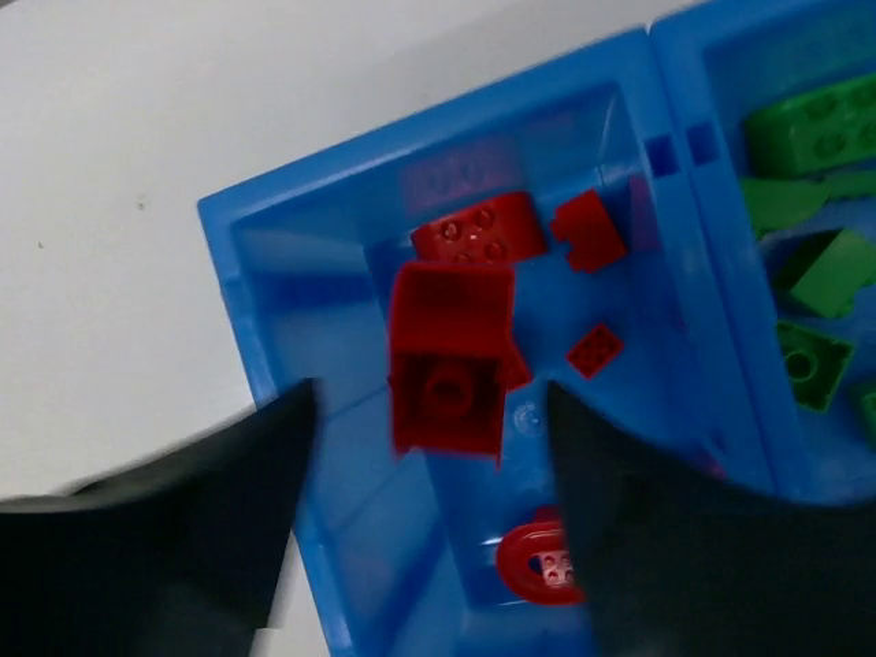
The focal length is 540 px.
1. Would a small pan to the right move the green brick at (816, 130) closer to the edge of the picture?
no
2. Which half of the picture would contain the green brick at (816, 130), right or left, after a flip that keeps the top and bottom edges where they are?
left
